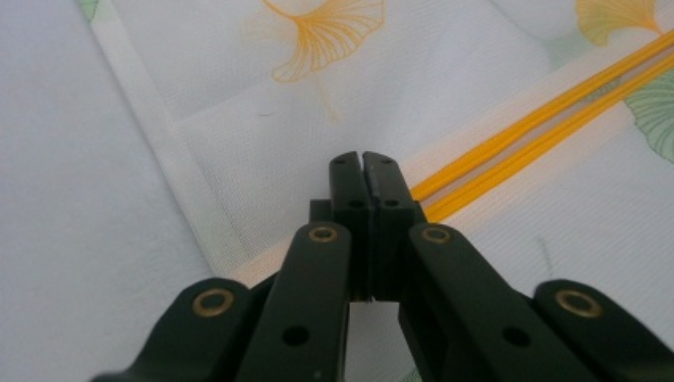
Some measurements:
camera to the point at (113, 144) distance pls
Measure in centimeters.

12.1

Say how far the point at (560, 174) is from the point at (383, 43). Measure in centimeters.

8.1

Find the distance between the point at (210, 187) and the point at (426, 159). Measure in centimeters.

7.5

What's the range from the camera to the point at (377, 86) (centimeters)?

13.0

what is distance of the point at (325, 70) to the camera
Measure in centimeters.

13.1

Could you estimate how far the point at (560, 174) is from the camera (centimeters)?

12.2

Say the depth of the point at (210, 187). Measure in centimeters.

11.7

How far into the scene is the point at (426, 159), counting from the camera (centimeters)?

12.2

